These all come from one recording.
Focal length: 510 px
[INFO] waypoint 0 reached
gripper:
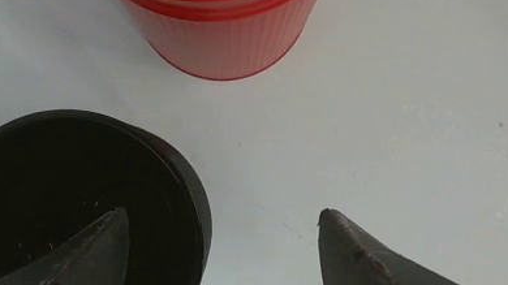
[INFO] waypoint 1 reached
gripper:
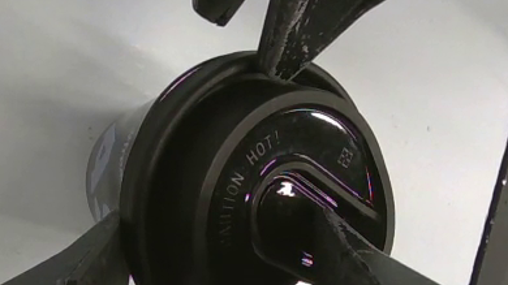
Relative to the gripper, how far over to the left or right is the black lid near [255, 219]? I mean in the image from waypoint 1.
0.4 inches right
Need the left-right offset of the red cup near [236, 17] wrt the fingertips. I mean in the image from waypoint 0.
0.2 inches right
